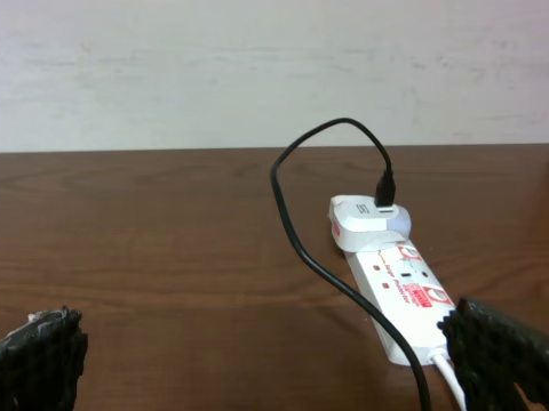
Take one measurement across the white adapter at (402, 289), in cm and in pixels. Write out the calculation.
Real size ≈ 15.7 cm
Edges: (355, 195), (435, 355)
Size in pixels = √((435 − 355)² + (355 − 195)²) = 179 px
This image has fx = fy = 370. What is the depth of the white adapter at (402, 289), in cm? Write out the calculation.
Depth = focal length × real size / size in pixels = 370 × 15.7 / 179 = 32.5 cm
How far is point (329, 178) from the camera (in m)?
0.522
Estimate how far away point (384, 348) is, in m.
0.280
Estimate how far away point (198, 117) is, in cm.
59.3
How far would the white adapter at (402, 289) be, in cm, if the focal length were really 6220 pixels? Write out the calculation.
Depth = focal length × real size / size in pixels = 6220 × 15.7 / 179 = 545.6 cm
